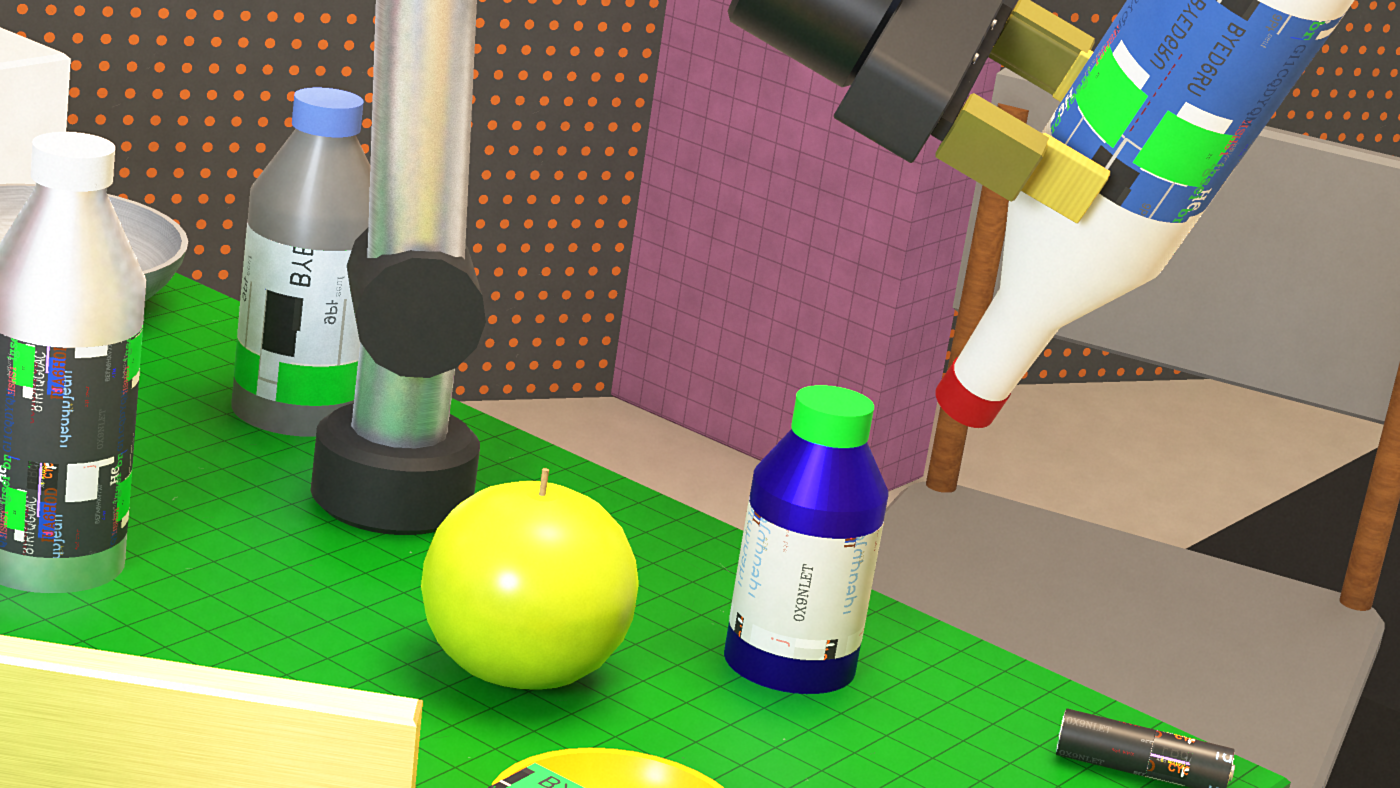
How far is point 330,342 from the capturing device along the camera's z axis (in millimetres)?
1234

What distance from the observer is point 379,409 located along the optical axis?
3.805ft

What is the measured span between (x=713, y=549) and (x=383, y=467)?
148 millimetres

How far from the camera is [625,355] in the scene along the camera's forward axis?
12.579ft

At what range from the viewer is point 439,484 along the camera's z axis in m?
1.162

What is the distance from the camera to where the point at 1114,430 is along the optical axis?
4.025 metres

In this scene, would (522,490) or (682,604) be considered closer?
(522,490)

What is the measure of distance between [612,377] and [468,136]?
272.8 centimetres

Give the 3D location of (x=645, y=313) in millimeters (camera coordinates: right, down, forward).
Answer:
(-74, -109, 3796)

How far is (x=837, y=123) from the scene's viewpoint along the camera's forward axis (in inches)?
139.19

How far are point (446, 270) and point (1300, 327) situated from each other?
54.79 inches

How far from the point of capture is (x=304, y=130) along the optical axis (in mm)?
1213

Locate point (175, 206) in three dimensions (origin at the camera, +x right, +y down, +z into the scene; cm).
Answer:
(-65.4, -23.4, 350.0)

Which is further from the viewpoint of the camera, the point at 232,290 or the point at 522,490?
the point at 232,290

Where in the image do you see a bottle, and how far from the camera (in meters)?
(67,373), 1.042 meters

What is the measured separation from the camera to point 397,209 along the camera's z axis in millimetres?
1126

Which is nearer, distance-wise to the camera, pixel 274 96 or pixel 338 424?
pixel 338 424

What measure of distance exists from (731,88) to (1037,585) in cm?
139.2
